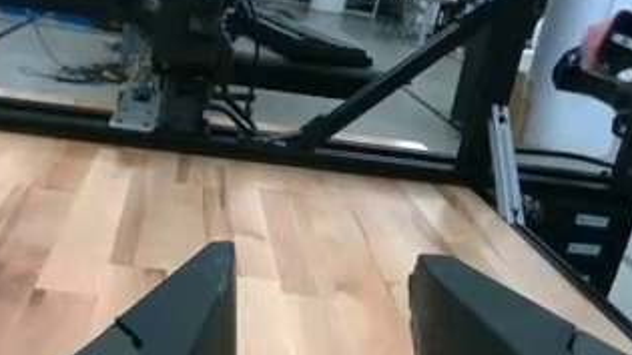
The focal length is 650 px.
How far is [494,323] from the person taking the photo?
3.11 inches

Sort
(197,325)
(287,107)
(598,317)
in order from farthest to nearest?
(287,107), (598,317), (197,325)

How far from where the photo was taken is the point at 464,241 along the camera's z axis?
1.620 ft

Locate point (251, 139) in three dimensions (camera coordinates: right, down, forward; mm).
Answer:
(-56, -33, 555)

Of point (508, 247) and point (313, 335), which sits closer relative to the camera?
point (313, 335)

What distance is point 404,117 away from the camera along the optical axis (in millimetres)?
729

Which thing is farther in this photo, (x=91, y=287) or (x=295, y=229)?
(x=295, y=229)

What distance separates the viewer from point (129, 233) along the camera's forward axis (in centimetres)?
40.8

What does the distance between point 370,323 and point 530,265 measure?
0.162 meters

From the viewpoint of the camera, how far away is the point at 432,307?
9.6 cm

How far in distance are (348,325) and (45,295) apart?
0.548 feet

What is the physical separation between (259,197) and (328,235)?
2.59 inches

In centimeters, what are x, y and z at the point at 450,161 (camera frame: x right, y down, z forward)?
(12.3, -1.5, 61.0)

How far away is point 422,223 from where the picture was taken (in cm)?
50.4

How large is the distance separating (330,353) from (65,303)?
142 millimetres

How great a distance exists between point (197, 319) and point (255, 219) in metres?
0.384

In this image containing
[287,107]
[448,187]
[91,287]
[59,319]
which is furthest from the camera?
[287,107]

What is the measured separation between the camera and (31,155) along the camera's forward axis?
0.475 metres

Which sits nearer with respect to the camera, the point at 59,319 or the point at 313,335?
the point at 59,319

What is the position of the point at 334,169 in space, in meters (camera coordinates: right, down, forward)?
(0.015, -0.007, 0.575)

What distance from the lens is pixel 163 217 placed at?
43.5 centimetres

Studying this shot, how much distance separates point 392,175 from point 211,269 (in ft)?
1.643

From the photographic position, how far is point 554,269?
1.580 feet
